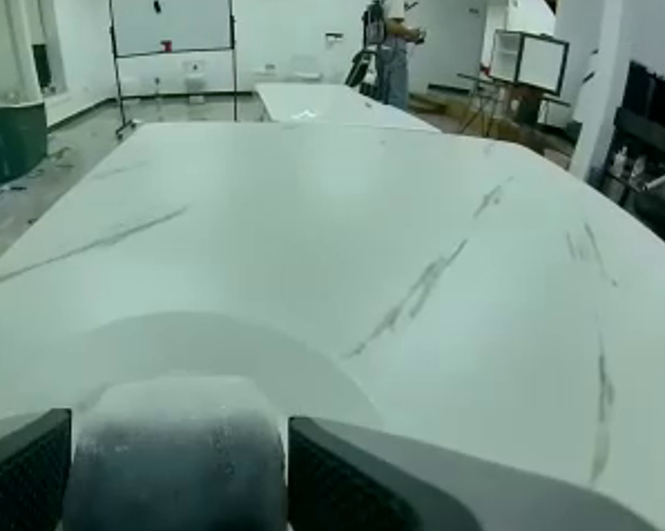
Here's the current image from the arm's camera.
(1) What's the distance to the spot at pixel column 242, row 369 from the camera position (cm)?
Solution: 14.9 cm
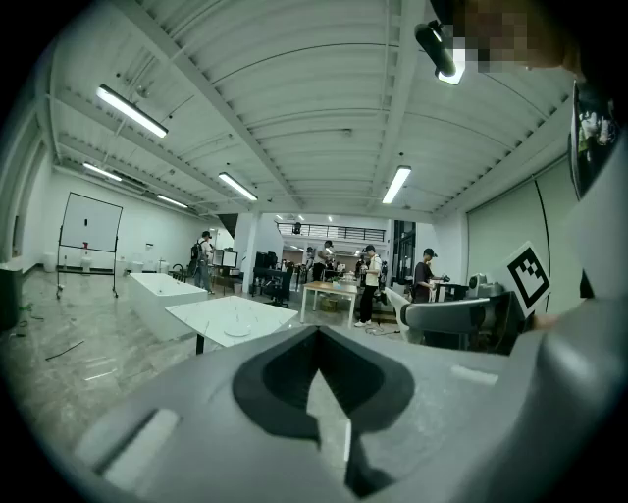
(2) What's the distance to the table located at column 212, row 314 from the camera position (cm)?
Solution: 81.1 cm
